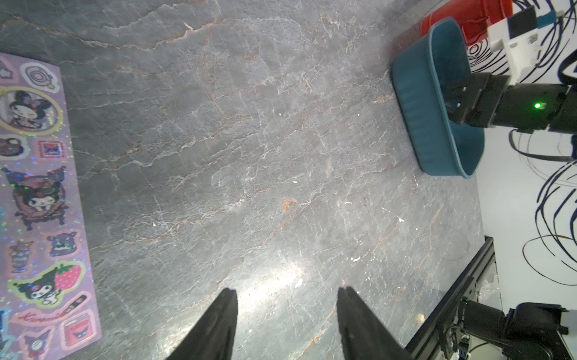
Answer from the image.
Looking down the gripper's axis, the fingertips are behind the sticker sheet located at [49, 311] by 13 millimetres.
The side offset from the fingertips to the sticker sheet works out to 144 millimetres left.
